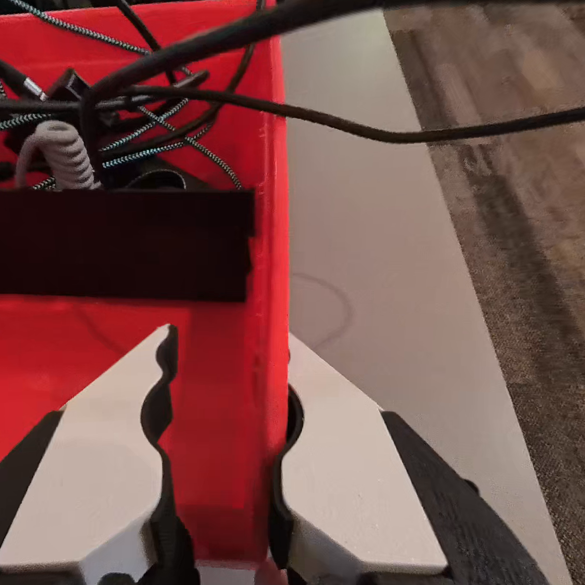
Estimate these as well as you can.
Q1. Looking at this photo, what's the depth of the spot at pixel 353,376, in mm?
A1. 221

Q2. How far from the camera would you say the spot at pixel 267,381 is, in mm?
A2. 104

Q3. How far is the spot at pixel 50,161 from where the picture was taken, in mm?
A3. 169

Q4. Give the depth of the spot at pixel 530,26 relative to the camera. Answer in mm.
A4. 2416

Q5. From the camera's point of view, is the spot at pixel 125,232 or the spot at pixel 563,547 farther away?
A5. spot at pixel 563,547

